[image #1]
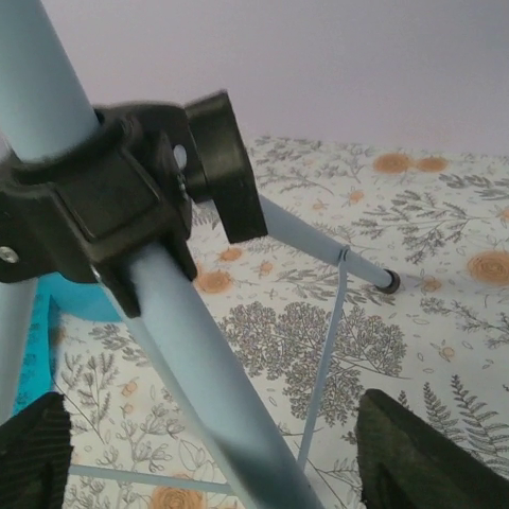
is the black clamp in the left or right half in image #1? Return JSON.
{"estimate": "left"}

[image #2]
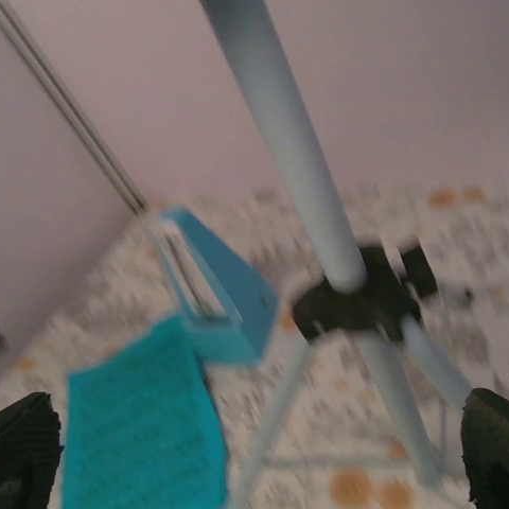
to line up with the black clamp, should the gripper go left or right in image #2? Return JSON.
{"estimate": "right"}

